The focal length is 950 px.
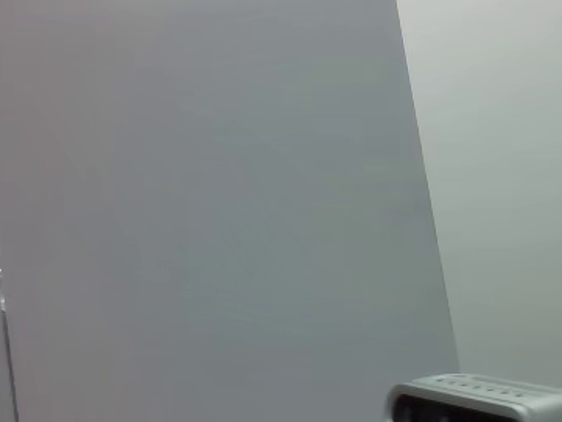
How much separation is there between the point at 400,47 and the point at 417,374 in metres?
0.284

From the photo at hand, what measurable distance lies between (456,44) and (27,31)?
204.4cm

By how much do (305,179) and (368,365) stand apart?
17.2 cm

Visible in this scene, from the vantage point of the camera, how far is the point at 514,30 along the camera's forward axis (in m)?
2.745

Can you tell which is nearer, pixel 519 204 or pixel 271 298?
pixel 271 298

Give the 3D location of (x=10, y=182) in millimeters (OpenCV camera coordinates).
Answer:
(-249, -25, 886)

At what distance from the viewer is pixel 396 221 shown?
819mm

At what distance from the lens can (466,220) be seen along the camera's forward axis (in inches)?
108.85

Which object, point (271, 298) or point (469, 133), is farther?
point (469, 133)

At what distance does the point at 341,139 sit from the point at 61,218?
267mm

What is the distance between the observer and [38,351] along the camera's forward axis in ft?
2.840

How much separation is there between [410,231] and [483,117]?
2.023 m

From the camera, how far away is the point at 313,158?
83.9 centimetres

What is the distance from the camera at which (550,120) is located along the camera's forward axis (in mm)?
2728

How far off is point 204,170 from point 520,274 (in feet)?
6.653

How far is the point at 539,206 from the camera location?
8.934 feet

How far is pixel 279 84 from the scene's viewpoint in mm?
851

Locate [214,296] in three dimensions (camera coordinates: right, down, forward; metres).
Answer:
(-0.060, 0.076, 0.843)

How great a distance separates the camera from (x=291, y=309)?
2.718 feet

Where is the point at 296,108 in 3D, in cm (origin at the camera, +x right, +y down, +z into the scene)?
(1.4, -9.1, 84.6)

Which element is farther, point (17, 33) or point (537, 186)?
point (537, 186)
